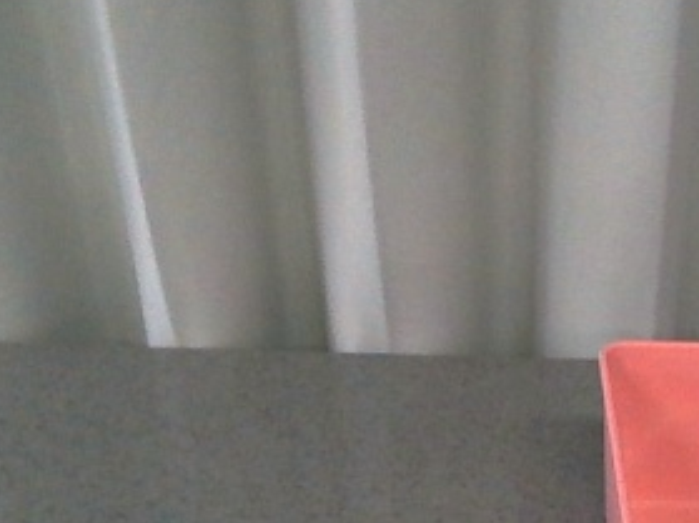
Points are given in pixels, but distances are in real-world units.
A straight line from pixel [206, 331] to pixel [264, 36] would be 8.7 inches long.
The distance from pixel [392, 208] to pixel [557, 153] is 4.5 inches.
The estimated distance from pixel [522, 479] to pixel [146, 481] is 8.7 inches.
